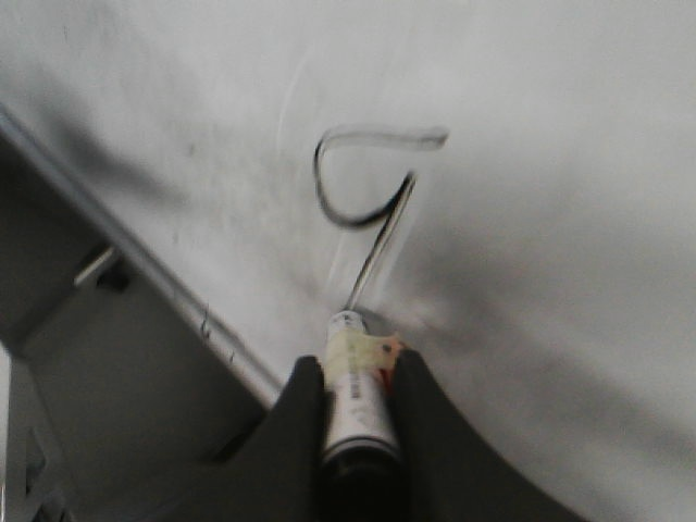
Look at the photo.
Q: Need to know the nearer one: point <400, 446> or point <201, 266>.
A: Point <400, 446>.
Q: Checking: how far is point <532, 272> from my camera right now? Report lengths in meters. A rough figure will do.
A: 0.16 meters.
Q: Point <206, 21> is how far from point <201, 266>? Report lengths in meters. A rough figure will do.
A: 0.11 meters.
Q: Which one is more in the foreground, point <488, 50> or point <257, 151>?
A: Point <488, 50>.
Q: Give an estimate of the distance between point <630, 439> and point <400, 446>. Report lengths in meters. A rough figure will do.
A: 0.11 meters.
Q: depth of point <206, 21>
Report lengths in meters. A rough figure will do.
A: 0.21 meters.
Q: How far does point <630, 439> lie from the point of view of this shot? Report lengths in meters. A rough figure will do.
A: 0.16 meters.
